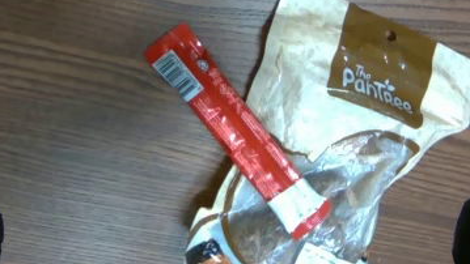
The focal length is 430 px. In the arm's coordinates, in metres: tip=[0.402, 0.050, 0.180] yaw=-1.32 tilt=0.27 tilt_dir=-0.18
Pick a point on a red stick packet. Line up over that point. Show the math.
Red stick packet: at (177, 56)
Going straight down, the gripper lands at: (188, 67)
Gap right in the picture ≈ -0.007 m
Gap up in the picture ≈ 0.007 m
Picture right, in the arm's axes = (cos(yaw), sin(yaw)) = (cos(-1.32), sin(-1.32)) = (0.248, -0.969)
Picture up, in the arm's axes = (-sin(yaw), cos(yaw)) = (0.969, 0.248)
Move = gap right × picture right + gap up × picture up = -0.007 × (0.248, -0.969) + 0.007 × (0.969, 0.248) = (0.005, 0.009) m
Target = tip + move = (0.402, 0.050) + (0.005, 0.009) = (0.407, 0.059) m
Length of the move = √(0.005² + 0.009²) = 0.010 m
Lined up to begin with (within 0.02 m)? 0.010 < 0.02, so yes
